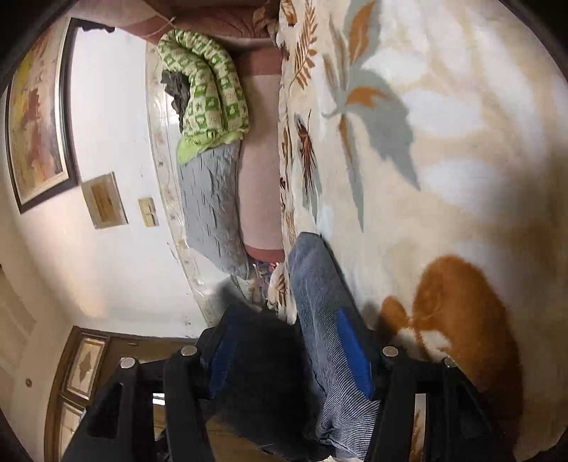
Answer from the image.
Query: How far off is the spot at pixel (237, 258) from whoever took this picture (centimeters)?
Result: The camera is 91.3 centimeters from the spot at pixel (237, 258).
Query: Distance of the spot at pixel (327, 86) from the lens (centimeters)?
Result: It's 15.7 centimeters away.
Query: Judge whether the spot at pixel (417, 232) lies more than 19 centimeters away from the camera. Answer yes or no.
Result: No
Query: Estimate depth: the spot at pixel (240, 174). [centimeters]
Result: Its depth is about 69.8 centimeters.
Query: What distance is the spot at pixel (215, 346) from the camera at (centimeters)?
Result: Roughly 8.6 centimeters.
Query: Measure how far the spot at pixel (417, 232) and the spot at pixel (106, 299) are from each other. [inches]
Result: About 81.7 inches apart.
